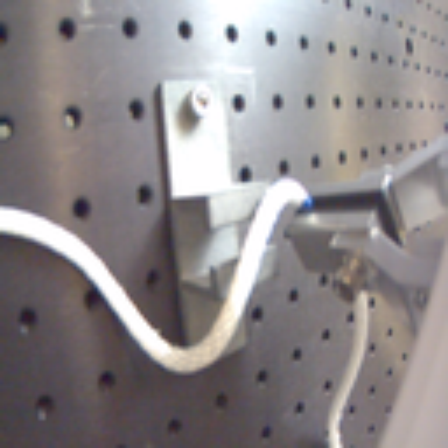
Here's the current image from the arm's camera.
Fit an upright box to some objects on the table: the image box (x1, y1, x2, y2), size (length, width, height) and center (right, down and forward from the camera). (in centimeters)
- metal bracket: [161, 80, 266, 343]; [7.7, 3.1, 2.8]; [-0.2, -0.5, 14.0] cm

